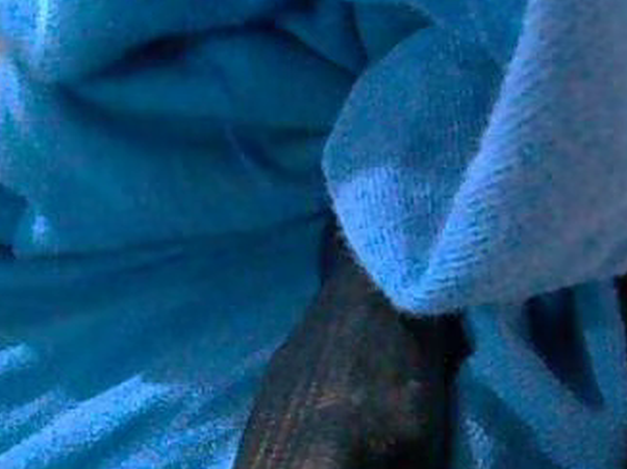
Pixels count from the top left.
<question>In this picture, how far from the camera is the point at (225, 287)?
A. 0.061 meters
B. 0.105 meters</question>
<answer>B. 0.105 meters</answer>
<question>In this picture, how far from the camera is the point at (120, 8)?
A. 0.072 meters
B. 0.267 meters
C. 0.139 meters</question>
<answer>A. 0.072 meters</answer>
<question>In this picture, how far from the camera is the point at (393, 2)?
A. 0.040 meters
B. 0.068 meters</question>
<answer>B. 0.068 meters</answer>
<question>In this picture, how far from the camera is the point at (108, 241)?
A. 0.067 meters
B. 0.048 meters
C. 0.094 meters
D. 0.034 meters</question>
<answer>C. 0.094 meters</answer>
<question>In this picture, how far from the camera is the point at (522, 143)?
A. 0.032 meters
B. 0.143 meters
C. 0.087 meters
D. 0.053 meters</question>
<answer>D. 0.053 meters</answer>
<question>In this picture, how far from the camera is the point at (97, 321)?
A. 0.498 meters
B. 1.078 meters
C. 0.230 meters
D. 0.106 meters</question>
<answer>D. 0.106 meters</answer>
